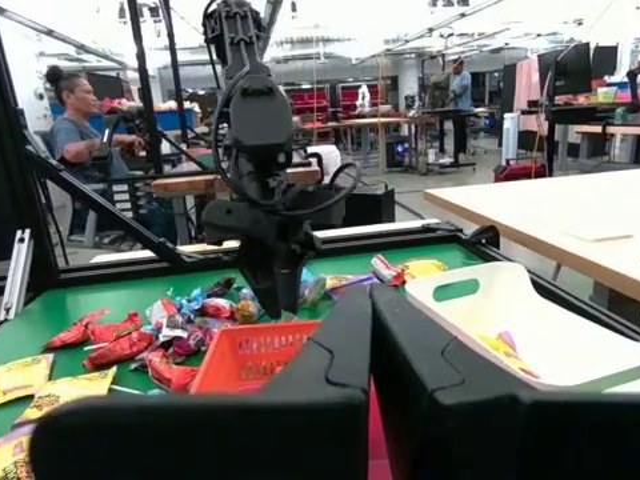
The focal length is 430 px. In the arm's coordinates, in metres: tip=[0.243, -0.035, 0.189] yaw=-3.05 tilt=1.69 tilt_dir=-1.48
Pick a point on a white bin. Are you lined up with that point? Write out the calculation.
White bin: pixel (583, 359)
Spot straight below the gripper: below the picture
Error right in the picture ≈ 0.206 m
Error up in the picture ≈ 0.239 m
Picture right, in the arm's axes = (cos(yaw), sin(yaw)) = (cos(-3.05), sin(-3.05)) = (-0.996, -0.091)
Picture up, in the arm's axes = (-sin(yaw), cos(yaw)) = (0.091, -0.996)
Move = error right × picture right + error up × picture up = 0.206 × (-0.996, -0.091) + 0.239 × (0.091, -0.996) = (-0.183, -0.257) m
Goal = tip + move = (0.243, -0.035) + (-0.183, -0.257) = (0.060, -0.292) m
Distance to move = √((-0.183)² + (-0.257)²) = 0.315 m
Lined up (within 0.02 m)? 0.315 ≥ 0.02, so no
